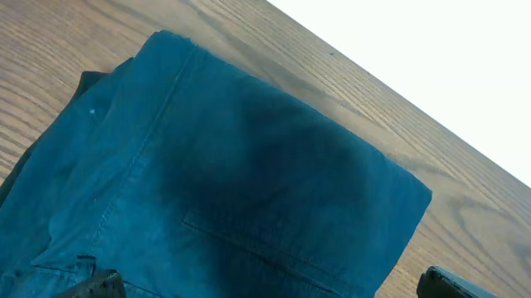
> How far should the end effector advance along its axis to be level with the navy cloth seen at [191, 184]?
[a] 137 mm
[b] 300 mm
[a]
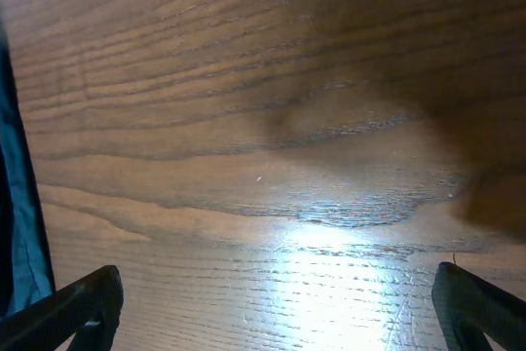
> How far should the end effector advance along its axis to be level with the navy cloth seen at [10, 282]?
[a] 122 mm
[b] 82 mm
[c] 265 mm
[d] 180 mm
[a]
